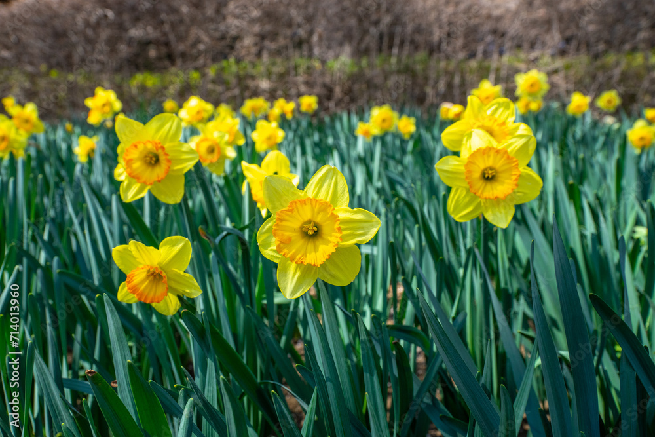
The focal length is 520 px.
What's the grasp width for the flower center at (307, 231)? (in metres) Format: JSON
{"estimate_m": 0.050}
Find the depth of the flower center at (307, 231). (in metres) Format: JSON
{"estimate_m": 0.383}
